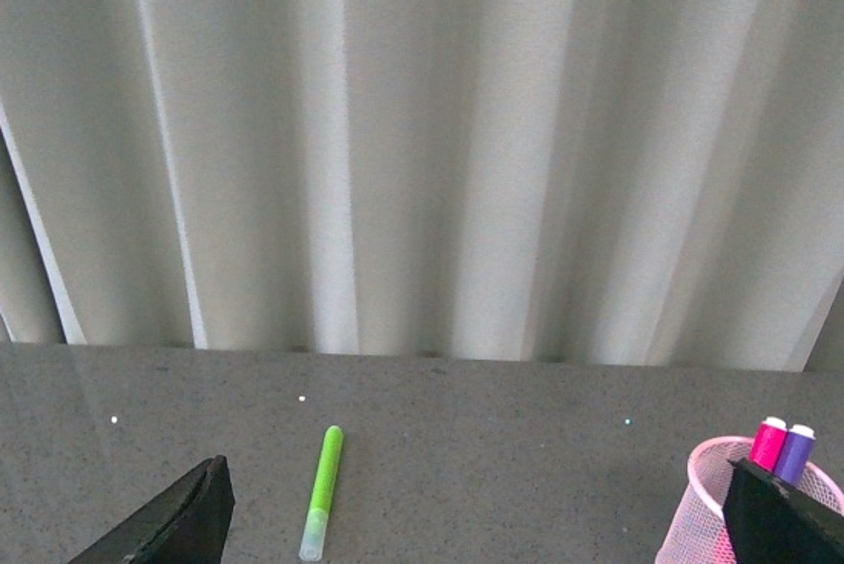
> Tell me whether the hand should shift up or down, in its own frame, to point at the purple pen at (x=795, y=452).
Down
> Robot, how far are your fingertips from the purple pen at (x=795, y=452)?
Approx. 12.6 inches
